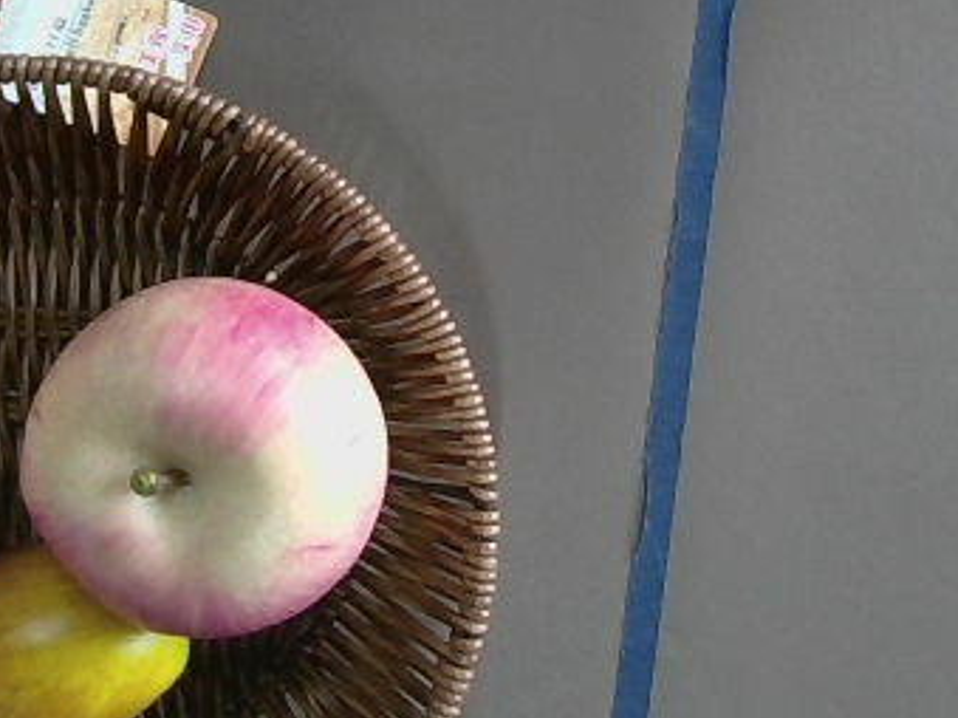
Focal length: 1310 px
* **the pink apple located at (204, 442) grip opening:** 7.6cm
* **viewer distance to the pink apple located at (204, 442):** 27.6cm
